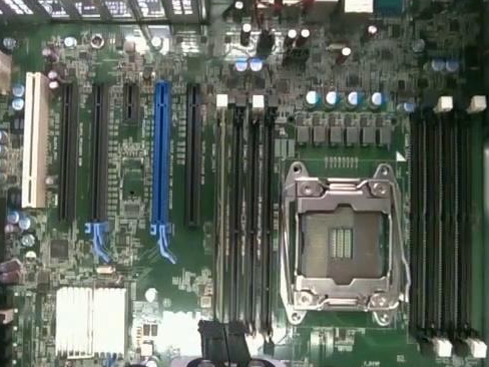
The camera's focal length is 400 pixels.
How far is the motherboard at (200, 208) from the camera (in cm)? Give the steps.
True size ≈ 30.6 cm
Endpoints: (8, 208), (481, 210)
Size in pixels = √((481 - 8)² + (210 - 208)²) = 473 px
Depth = focal length · true size / size in pixels = 400 · 30.6 / 473 = 25.9 cm
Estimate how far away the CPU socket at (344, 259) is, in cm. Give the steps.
True size ≈ 8.3 cm
Endpoints: (344, 309), (346, 178)
Size in pixels = √((346 - 344)² + (309 - 178)²) = 131 px
Depth = focal length · true size / size in pixels = 400 · 8.3 / 131 = 25.3 cm
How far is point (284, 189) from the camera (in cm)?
25.3
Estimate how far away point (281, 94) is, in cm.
25.8
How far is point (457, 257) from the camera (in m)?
0.249
